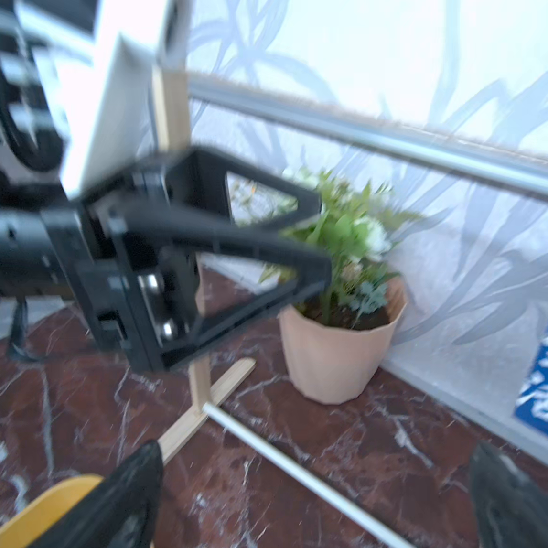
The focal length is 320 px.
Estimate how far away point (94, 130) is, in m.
0.123
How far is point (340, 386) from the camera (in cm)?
50.6
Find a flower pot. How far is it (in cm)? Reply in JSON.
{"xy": [334, 358], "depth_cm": 46.0}
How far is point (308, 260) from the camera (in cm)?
13.2
